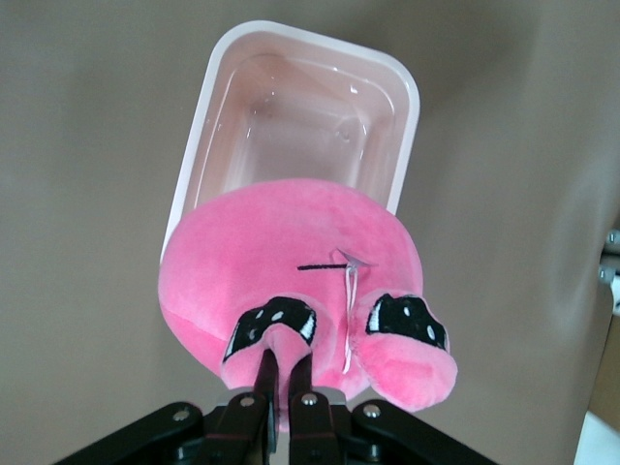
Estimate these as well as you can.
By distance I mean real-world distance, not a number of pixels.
A straight line from pixel (538, 105) to pixel (553, 229) would be 192 mm long.
From where the picture was taken, pixel (461, 352) is about 570 mm away.
Pixel (538, 105) has a depth from the camera of 567 mm.
From the lens, pixel (591, 144) is about 574 mm away.
Pixel (68, 227) has a depth from the camera of 529 mm.
The camera sees pixel (561, 170) at a depth of 572 mm.
